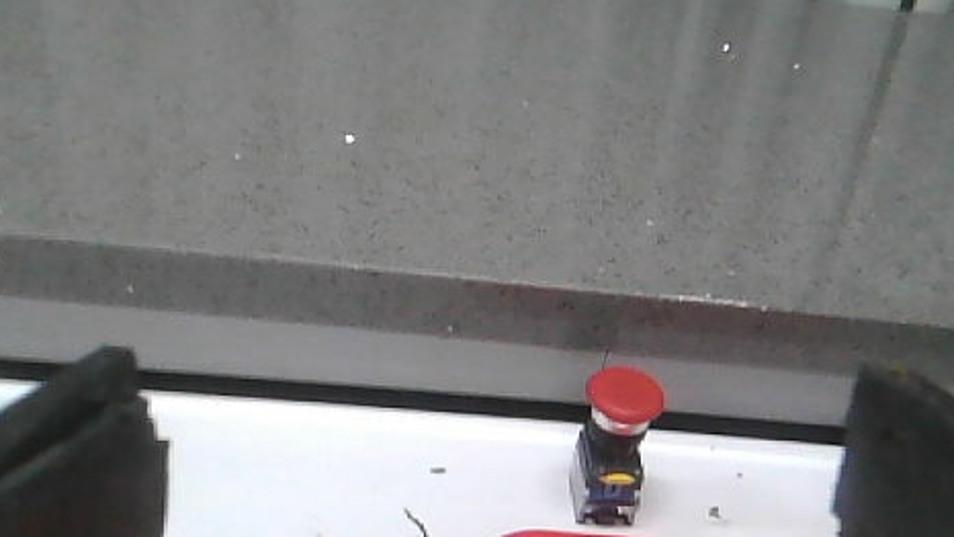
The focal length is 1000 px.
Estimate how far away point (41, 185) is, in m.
0.56
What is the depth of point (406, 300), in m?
0.54
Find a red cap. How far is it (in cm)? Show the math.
Position in the image: (625, 396)
Endpoints: (591, 377), (660, 412)
Size in the image = √((660 - 591)² + (412 - 377)²) = 77 px
Real size ≈ 3.8 cm
Depth = focal length × real size / size in the image = 1000 × 3.8 / 77 = 49.4 cm
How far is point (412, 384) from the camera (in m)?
0.57
